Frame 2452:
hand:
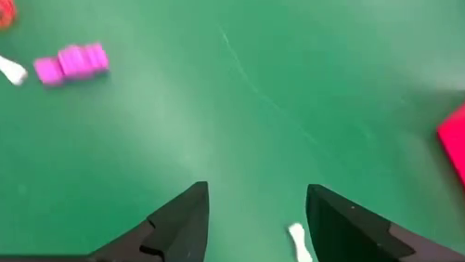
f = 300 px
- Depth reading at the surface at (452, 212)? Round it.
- About 25cm.
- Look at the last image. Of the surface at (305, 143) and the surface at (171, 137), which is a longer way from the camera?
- The surface at (305, 143).
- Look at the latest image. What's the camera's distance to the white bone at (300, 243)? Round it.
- Around 20cm.
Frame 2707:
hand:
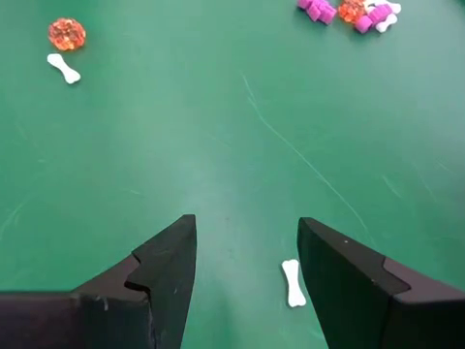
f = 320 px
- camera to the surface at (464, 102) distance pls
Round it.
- I'd estimate 27cm.
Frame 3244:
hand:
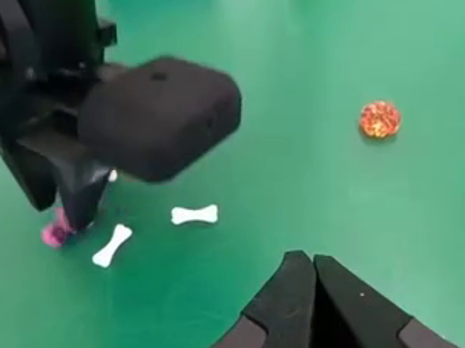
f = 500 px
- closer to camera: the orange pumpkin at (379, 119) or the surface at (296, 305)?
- I'd say the surface at (296, 305).
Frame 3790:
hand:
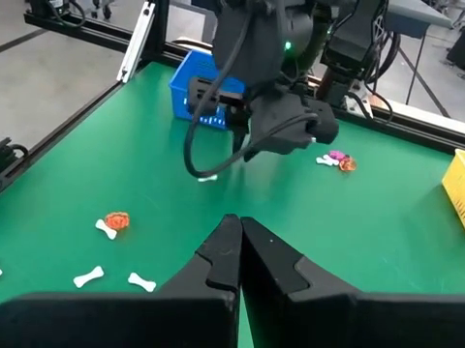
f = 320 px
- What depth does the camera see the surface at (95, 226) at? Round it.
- The depth is 31cm.
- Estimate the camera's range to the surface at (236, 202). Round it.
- That's 39cm.
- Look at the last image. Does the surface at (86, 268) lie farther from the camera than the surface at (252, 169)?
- no
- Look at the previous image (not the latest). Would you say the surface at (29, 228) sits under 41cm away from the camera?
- yes
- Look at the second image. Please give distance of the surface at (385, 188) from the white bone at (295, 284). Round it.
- 10cm
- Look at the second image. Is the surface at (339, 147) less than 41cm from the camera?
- yes
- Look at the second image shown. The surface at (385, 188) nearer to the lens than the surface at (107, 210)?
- no
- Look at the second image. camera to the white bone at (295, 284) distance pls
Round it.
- Estimated at 18cm.
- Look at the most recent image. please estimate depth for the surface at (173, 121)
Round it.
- Maybe 49cm.
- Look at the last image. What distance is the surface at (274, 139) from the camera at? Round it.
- Depth: 32cm.
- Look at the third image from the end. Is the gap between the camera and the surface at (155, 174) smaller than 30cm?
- yes
